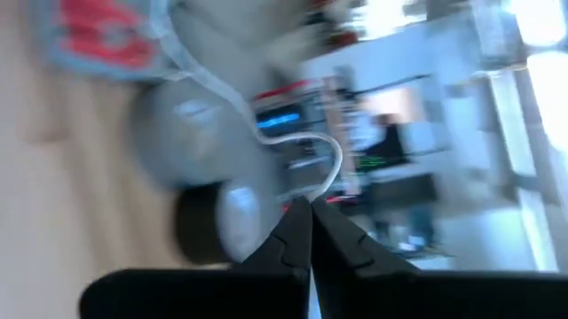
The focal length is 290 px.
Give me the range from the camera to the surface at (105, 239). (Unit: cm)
24.9
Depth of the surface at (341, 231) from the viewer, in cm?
7.2
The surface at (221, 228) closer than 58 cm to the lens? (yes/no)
yes
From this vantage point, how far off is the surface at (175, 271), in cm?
3.5
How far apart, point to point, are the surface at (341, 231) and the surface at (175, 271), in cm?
4.6
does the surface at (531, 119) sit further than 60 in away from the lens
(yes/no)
yes
